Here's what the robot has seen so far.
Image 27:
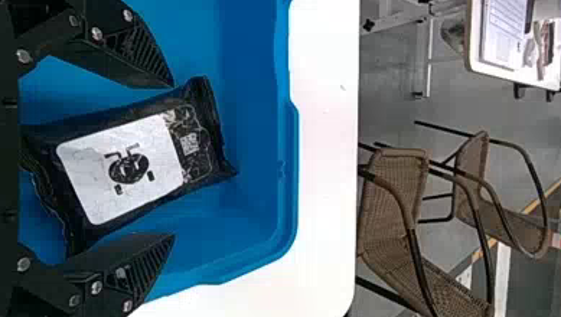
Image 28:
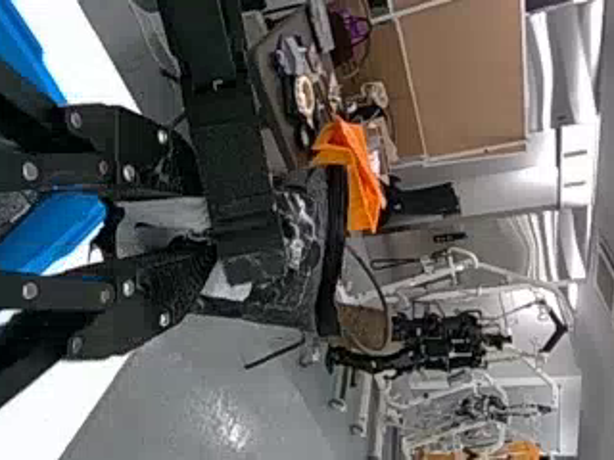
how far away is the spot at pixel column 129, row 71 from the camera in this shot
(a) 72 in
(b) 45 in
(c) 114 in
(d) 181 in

(a) 72 in

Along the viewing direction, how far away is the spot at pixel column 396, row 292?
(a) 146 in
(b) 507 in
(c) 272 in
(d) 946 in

(a) 146 in

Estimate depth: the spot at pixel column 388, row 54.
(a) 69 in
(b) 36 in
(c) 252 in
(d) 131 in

(d) 131 in

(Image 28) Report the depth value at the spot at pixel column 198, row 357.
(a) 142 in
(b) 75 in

(b) 75 in

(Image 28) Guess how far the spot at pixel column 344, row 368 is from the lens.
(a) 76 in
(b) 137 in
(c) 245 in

(b) 137 in

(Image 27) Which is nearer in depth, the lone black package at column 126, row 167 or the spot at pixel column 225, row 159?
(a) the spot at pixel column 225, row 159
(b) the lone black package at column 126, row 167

(b) the lone black package at column 126, row 167

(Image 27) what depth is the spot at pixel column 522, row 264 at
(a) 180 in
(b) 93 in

(a) 180 in

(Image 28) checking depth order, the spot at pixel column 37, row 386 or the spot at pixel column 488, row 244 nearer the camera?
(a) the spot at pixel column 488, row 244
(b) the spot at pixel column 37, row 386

(b) the spot at pixel column 37, row 386

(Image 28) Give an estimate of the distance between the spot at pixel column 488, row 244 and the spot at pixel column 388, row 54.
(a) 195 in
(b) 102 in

(b) 102 in

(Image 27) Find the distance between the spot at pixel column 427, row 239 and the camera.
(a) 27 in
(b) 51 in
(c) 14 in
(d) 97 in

(d) 97 in

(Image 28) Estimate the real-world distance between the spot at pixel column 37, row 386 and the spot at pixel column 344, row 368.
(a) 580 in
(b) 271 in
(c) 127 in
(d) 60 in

(c) 127 in

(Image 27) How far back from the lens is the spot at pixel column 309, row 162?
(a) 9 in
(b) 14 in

(b) 14 in

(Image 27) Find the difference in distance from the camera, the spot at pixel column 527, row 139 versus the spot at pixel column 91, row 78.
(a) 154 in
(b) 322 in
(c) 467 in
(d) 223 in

(a) 154 in

